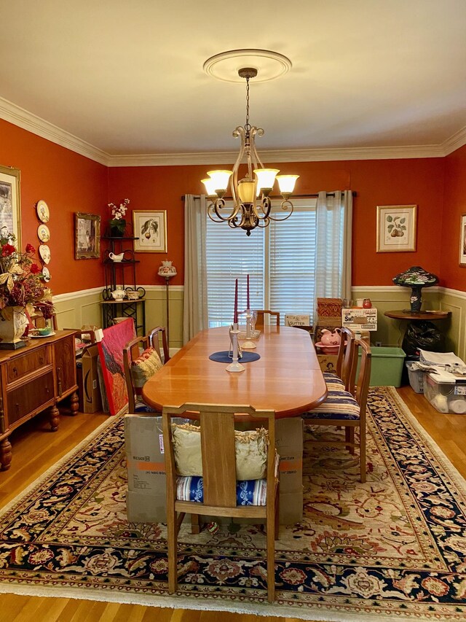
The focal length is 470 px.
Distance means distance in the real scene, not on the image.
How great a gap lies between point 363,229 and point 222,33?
3700 millimetres

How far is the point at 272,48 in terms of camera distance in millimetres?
2934

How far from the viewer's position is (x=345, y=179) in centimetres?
591

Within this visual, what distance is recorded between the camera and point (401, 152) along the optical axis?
5.73m

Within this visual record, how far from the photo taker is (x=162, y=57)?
3.06 meters

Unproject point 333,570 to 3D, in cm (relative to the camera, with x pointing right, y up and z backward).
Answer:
(47, -120, -220)

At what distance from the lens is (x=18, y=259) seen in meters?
4.12

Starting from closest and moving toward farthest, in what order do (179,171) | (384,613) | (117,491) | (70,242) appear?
(384,613), (117,491), (70,242), (179,171)

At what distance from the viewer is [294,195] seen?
5969mm

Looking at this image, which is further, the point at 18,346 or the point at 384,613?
the point at 18,346

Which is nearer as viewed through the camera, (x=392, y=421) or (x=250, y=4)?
(x=250, y=4)

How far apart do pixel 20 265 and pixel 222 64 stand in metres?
2.06

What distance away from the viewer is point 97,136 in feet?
16.7

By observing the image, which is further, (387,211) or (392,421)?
(387,211)

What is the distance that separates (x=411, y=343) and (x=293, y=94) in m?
3.05

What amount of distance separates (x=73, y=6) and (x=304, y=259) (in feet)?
13.7

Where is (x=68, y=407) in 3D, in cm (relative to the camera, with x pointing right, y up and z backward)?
(-159, -94, -457)

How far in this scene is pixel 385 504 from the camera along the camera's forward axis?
2.79m

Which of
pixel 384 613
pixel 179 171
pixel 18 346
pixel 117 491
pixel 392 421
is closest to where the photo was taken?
pixel 384 613

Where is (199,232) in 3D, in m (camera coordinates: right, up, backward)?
(-0.44, 1.02, -6.14)

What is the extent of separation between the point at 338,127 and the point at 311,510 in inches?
147

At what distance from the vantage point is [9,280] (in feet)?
11.0

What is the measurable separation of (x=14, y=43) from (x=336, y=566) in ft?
11.0
